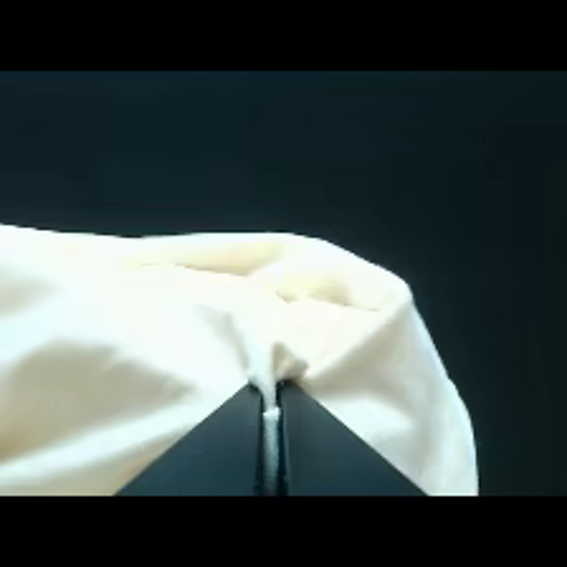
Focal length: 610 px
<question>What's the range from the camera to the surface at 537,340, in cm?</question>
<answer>23.9</answer>
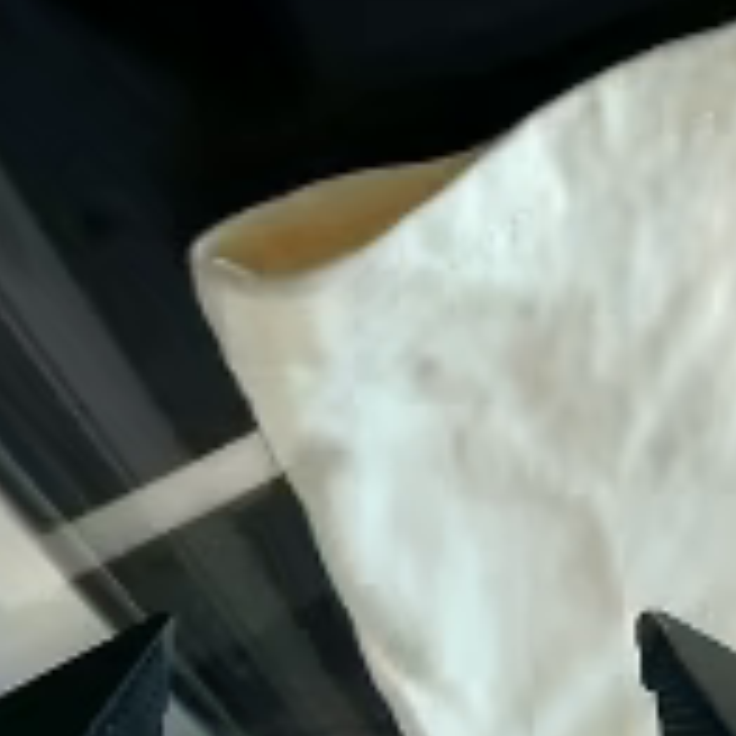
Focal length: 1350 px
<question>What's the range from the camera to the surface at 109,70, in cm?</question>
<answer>17.3</answer>
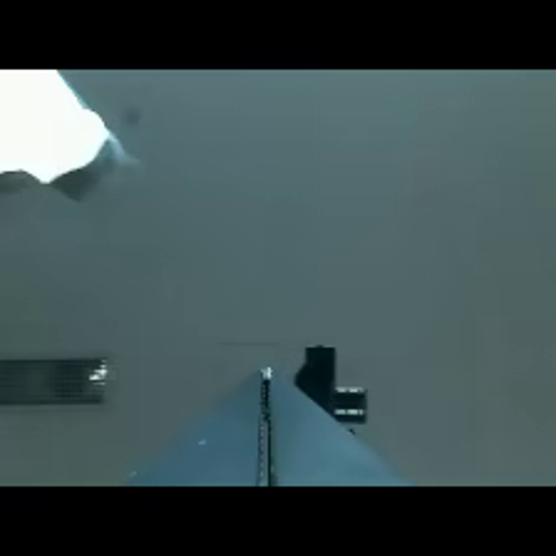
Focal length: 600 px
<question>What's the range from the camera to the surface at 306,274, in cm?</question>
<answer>43.7</answer>
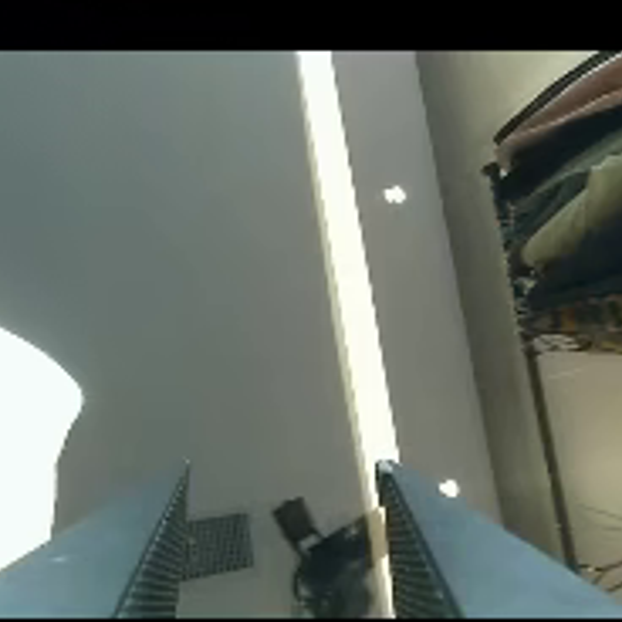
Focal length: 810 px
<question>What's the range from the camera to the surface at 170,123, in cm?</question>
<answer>49.9</answer>
